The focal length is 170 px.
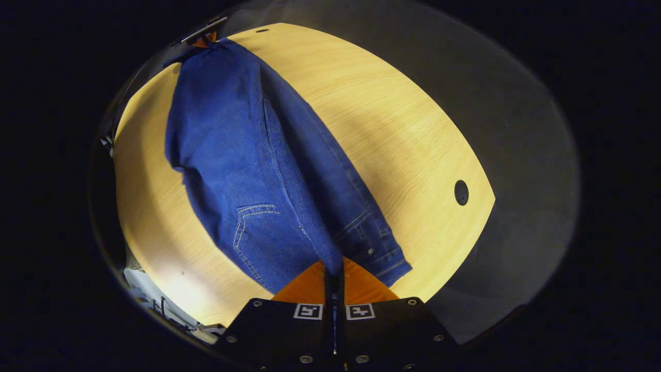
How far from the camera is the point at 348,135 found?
20.4cm

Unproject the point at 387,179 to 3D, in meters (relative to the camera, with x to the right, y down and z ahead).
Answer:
(0.074, -0.017, 0.208)

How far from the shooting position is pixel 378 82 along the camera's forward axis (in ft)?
0.77

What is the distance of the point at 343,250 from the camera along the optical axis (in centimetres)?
17.7

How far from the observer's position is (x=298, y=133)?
0.601 feet

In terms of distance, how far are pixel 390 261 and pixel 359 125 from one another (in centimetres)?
21.3

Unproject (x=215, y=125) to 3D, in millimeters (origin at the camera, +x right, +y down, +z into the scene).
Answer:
(-151, -95, 159)

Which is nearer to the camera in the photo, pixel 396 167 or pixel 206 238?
pixel 206 238

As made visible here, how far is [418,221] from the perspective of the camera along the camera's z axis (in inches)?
8.30

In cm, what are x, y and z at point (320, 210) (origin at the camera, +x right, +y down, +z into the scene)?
(-1.1, 2.5, 18.0)

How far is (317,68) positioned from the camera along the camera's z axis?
214 millimetres

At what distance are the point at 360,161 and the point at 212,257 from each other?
23.8 cm

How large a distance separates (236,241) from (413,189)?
9.54 inches

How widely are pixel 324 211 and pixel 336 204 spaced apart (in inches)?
0.65

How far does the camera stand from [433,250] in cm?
21.2

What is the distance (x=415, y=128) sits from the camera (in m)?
0.23

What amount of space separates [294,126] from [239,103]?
0.297ft

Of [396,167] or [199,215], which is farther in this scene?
[396,167]

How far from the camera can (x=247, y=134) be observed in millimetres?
162

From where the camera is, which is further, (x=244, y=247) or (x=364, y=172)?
(x=364, y=172)

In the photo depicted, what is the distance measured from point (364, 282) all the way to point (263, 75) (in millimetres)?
316
